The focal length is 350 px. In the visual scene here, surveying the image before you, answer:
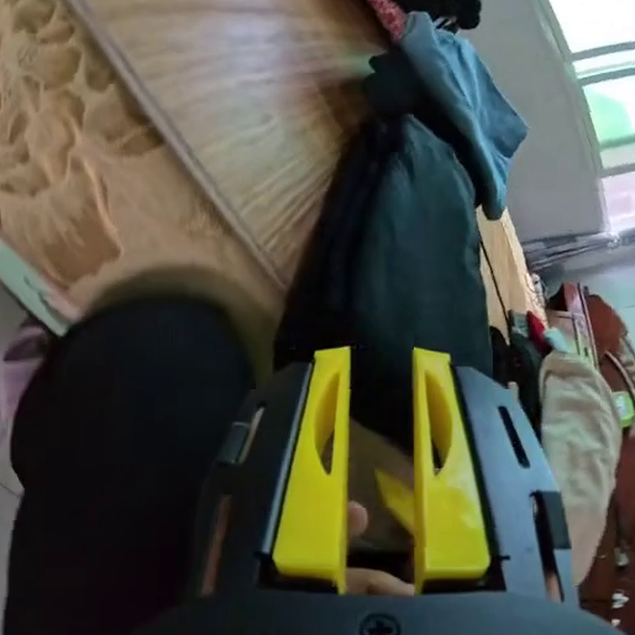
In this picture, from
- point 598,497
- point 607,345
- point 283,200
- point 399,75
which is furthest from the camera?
point 607,345

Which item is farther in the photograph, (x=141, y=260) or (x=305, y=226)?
(x=305, y=226)

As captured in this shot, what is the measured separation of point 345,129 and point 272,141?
6.62 inches

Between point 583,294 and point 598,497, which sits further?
point 583,294

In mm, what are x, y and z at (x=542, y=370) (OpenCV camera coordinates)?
(660, 143, 874)

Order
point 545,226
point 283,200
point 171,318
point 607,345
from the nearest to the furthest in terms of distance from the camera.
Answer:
point 171,318 < point 283,200 < point 607,345 < point 545,226

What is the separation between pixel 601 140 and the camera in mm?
1840

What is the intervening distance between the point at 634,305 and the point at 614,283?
1.115 feet

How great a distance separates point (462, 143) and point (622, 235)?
273.1cm

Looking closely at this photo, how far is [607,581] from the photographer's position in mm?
804

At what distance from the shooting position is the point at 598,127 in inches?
70.64

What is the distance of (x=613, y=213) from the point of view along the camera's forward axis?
2.140m

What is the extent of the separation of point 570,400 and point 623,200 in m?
2.462

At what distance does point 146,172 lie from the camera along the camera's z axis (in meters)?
0.212

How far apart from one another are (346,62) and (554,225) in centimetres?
265.5

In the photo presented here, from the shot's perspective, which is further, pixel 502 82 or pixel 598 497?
pixel 502 82

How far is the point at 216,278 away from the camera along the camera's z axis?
24.7cm

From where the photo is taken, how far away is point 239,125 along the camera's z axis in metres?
0.271

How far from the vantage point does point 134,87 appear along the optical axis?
196 millimetres

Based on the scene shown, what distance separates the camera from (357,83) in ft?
1.629

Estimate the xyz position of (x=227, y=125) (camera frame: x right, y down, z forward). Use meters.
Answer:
(-0.077, -0.156, 0.261)

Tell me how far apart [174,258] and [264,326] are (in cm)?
8.3

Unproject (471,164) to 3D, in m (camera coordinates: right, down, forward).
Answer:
(0.238, -0.254, 0.502)
